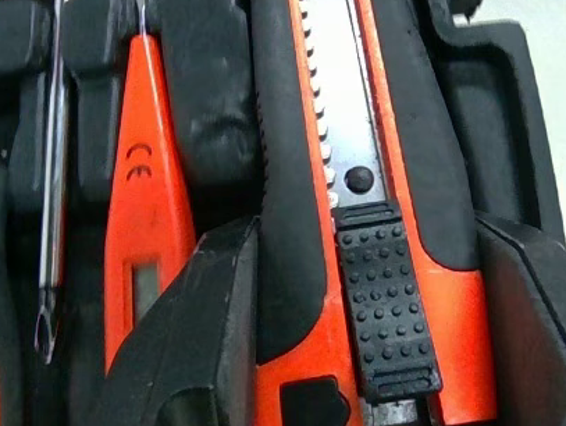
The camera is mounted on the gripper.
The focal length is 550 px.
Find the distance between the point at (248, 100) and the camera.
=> about 10.9 cm
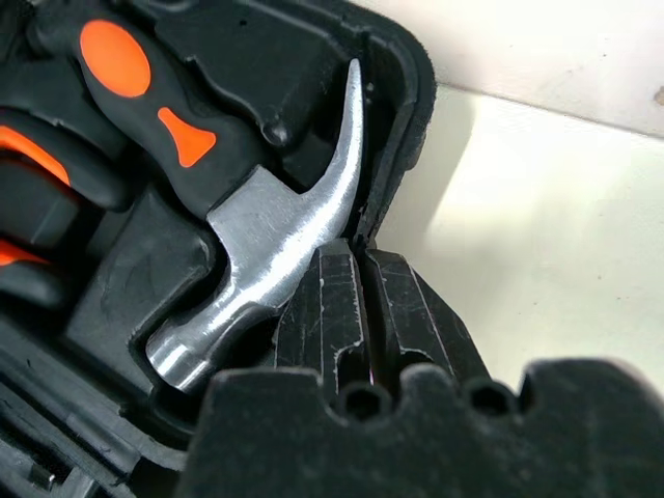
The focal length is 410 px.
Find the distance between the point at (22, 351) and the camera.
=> about 11.7 cm
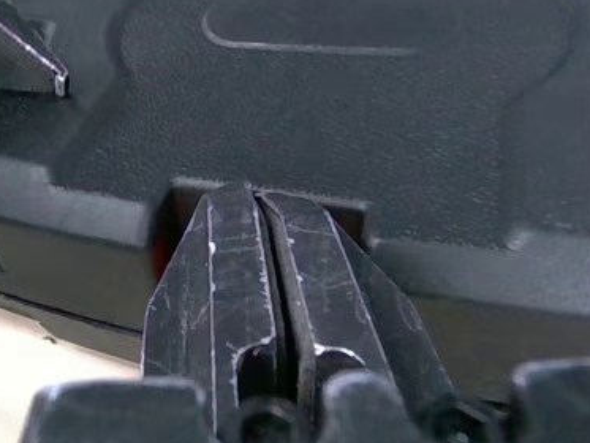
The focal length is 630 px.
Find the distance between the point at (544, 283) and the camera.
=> about 10.7 cm
